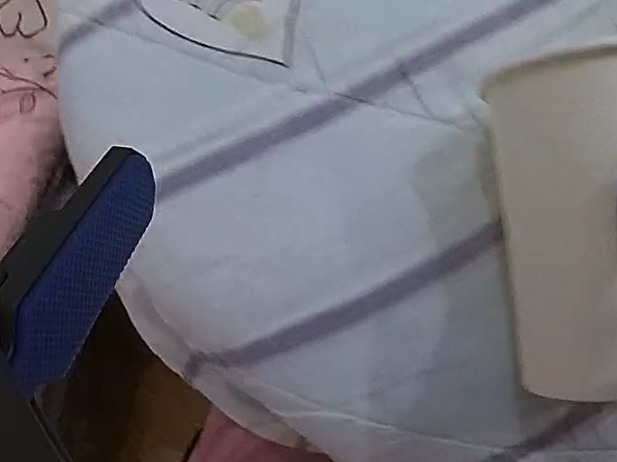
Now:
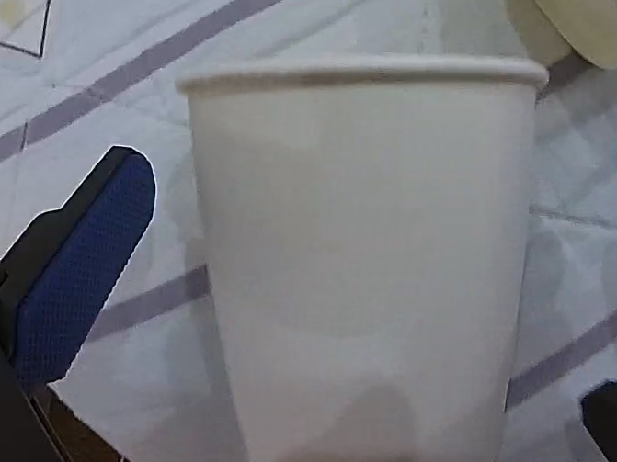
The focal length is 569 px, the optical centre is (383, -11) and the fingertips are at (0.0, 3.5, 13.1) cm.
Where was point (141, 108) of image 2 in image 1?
[398, 109]
